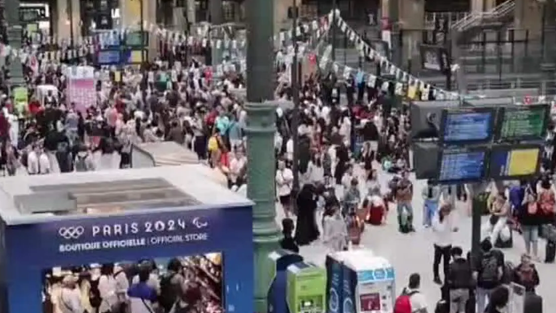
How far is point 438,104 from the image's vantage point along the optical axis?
65.5 feet

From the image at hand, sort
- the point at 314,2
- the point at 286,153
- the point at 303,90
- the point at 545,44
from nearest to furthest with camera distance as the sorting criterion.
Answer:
the point at 286,153, the point at 303,90, the point at 545,44, the point at 314,2

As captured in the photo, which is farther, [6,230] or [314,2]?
[314,2]

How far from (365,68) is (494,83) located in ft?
18.4

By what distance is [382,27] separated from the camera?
49933 millimetres

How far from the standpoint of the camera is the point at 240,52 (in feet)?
134

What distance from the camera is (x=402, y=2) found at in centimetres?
5619

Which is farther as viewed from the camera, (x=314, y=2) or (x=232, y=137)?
(x=314, y=2)

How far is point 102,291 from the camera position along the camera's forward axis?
15.9 metres

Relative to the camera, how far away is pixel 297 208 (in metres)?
21.8

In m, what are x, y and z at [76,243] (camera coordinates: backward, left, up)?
(-13.90, 2.45, -1.06)

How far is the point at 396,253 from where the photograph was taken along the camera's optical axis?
20.9 m

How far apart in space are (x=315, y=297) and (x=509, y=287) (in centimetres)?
244

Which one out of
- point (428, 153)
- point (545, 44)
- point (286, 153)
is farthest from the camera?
point (545, 44)

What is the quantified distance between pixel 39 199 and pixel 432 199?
9.48m

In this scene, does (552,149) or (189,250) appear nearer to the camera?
(189,250)

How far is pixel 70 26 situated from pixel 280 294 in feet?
170

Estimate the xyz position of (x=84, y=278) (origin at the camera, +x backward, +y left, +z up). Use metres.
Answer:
(-17.49, 2.97, -1.88)

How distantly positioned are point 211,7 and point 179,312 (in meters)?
34.6

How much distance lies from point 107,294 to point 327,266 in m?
3.08

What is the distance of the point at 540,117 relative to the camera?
56.1ft

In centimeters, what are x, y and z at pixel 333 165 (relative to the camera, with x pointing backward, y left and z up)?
(-2814, -139, -23)

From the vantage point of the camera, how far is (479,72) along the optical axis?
164 ft
